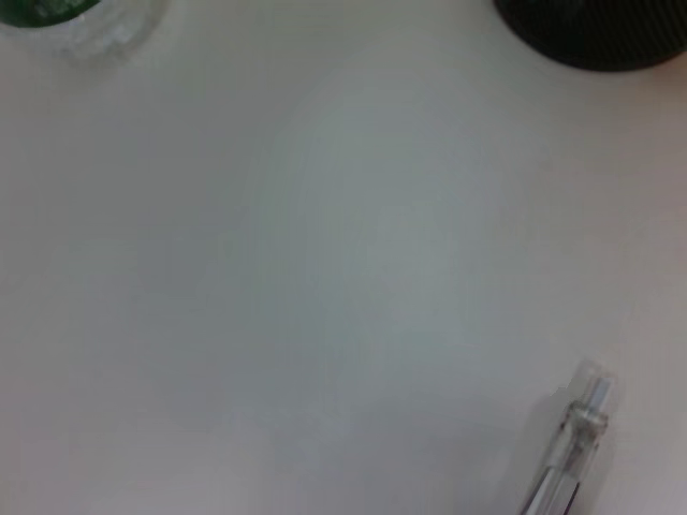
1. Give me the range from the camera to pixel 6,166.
Around 21.8 centimetres
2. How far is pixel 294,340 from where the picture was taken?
Around 19.8 centimetres
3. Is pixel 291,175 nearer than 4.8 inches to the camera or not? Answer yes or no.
No
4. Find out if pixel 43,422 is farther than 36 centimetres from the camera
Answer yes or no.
No
